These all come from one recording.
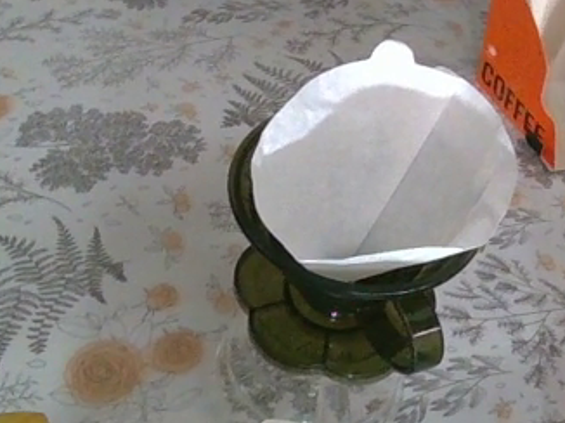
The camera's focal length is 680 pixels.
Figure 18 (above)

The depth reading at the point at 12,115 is 526 millimeters.
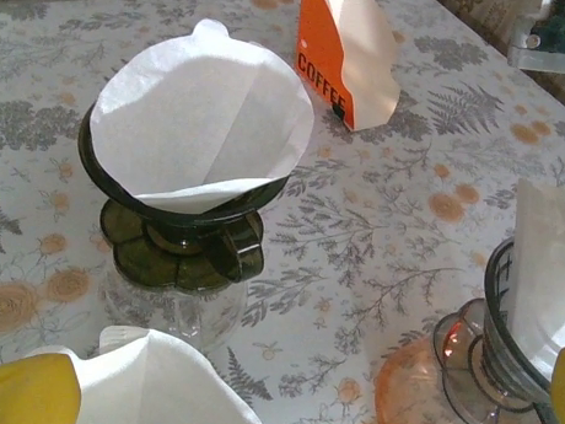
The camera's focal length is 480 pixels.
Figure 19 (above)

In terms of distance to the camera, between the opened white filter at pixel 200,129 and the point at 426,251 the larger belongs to the point at 426,251.
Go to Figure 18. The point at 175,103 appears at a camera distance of 552 millimeters.
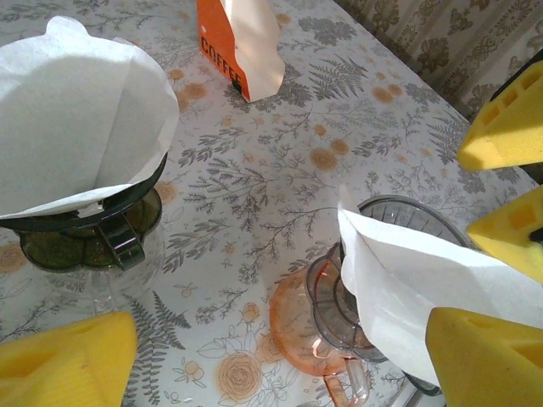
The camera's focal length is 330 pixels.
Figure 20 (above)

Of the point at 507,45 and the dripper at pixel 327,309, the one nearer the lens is the dripper at pixel 327,309.
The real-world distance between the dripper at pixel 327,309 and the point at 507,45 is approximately 611 millimeters.
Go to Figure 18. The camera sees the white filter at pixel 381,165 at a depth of 299 millimeters.
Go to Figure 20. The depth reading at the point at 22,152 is 170 millimeters.
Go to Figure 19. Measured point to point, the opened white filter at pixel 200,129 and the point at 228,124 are 16 millimeters apart.
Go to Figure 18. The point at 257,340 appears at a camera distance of 306 millimeters.
